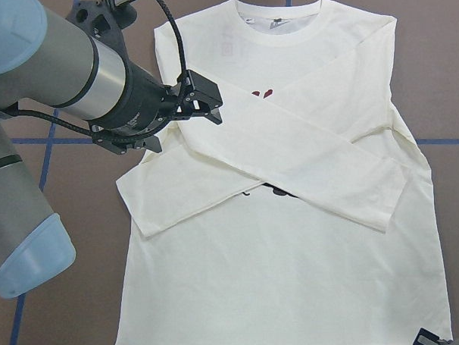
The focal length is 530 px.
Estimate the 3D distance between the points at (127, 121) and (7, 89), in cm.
12.7
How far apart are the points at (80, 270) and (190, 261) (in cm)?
17.0
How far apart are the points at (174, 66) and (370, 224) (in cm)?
43.7
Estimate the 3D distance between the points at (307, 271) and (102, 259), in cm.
31.8
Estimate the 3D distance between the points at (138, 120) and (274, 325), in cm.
38.3
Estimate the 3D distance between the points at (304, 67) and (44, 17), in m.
0.578
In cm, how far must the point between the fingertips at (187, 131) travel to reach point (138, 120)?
14.0
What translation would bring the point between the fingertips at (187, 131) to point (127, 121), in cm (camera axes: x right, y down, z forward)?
-2.9, 1.0, -14.6
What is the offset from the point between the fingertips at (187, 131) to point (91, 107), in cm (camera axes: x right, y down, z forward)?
-4.8, 0.4, -19.1
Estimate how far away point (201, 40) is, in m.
0.969
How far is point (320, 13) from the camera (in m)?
0.987
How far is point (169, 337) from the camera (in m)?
0.782
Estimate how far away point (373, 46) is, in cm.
94.8
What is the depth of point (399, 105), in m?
0.924
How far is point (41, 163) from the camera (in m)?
0.882
